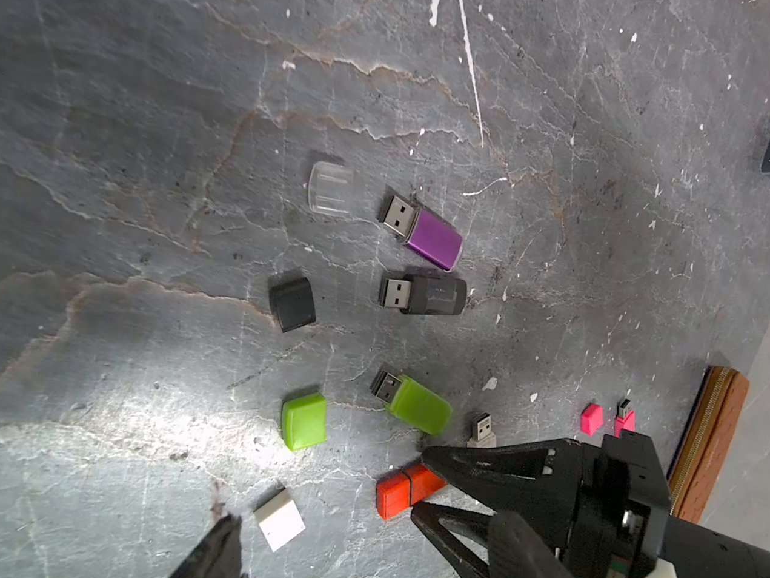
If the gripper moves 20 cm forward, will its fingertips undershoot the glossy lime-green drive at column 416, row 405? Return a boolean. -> False
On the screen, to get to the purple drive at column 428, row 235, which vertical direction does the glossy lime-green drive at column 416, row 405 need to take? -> Up
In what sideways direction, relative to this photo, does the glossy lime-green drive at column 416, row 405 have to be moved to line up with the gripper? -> Left
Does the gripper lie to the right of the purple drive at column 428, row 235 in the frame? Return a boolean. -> False
